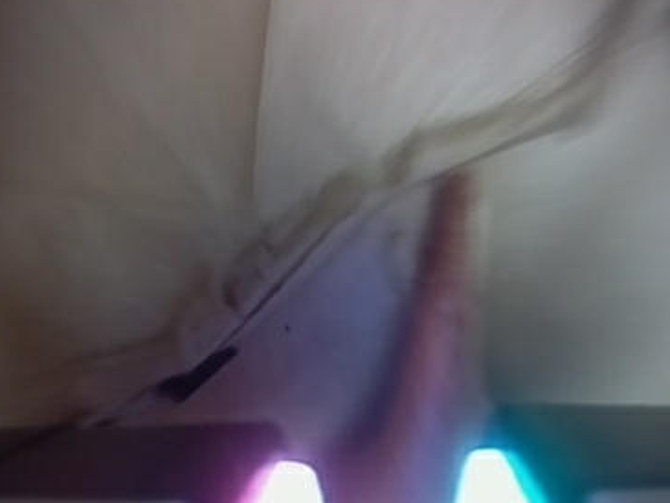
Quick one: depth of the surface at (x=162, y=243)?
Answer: 9.1 centimeters
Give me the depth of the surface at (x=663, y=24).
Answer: 8.4 centimeters
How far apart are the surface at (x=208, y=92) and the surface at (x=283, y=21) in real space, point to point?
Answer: 1.5 centimeters
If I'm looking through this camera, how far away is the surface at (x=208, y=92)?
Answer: 8.6 centimeters
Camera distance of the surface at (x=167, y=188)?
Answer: 8.9 centimeters
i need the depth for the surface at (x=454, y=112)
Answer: 8.7 centimeters
